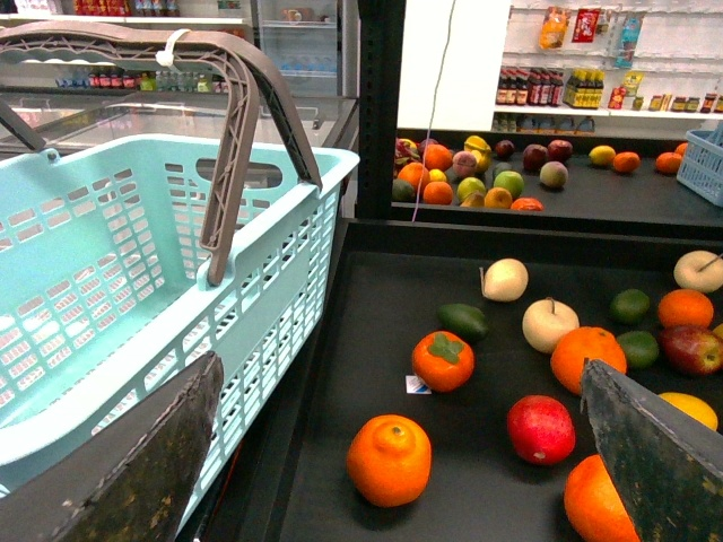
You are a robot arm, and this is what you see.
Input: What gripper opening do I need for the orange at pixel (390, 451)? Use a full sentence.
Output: The orange at pixel (390, 451) is roughly 3.5 inches across.
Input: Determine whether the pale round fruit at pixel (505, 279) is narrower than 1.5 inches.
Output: nope
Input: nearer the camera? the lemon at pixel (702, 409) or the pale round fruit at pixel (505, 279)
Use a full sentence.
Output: Looking at the lemon at pixel (702, 409) and the pale round fruit at pixel (505, 279), what sits nearer the lens is the lemon.
